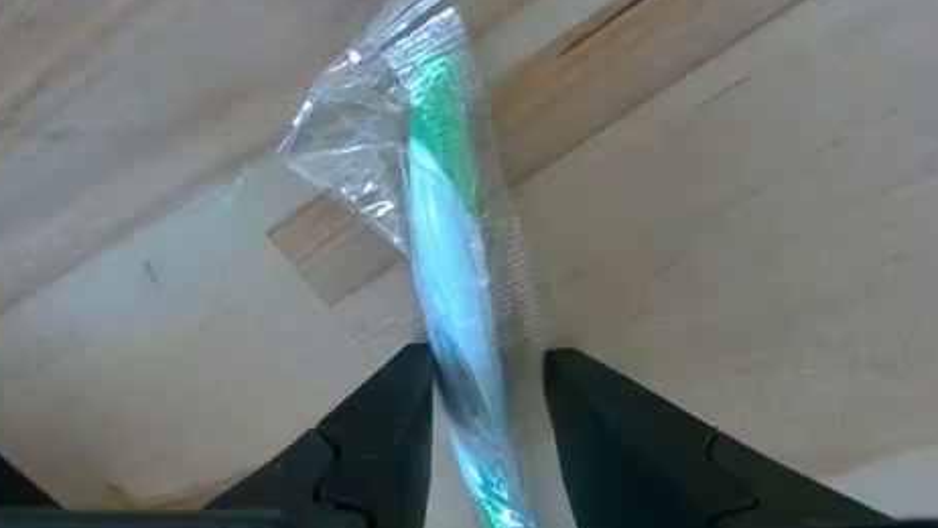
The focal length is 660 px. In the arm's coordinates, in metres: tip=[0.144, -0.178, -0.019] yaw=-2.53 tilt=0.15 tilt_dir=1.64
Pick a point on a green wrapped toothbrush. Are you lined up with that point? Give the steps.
Green wrapped toothbrush: pixel (457, 279)
Going straight down, the gripper lands at: (491, 378)
Offset right in the picture ≈ -0.005 m
Offset up in the picture ≈ 0.024 m
Picture right, in the arm's axes = (cos(yaw), sin(yaw)) = (cos(-2.53), sin(-2.53)) = (-0.819, -0.574)
Picture up, in the arm's axes = (-sin(yaw), cos(yaw)) = (0.574, -0.819)
Move = offset right × picture right + offset up × picture up = -0.005 × (-0.819, -0.574) + 0.024 × (0.574, -0.819) = (0.018, -0.017) m
Goal = tip + move = (0.144, -0.178) + (0.018, -0.017) = (0.162, -0.195) m
Distance to move = √(0.018² + (-0.017)²) = 0.025 m
Lined up (within 0.02 m)? 0.025 ≥ 0.02, so no
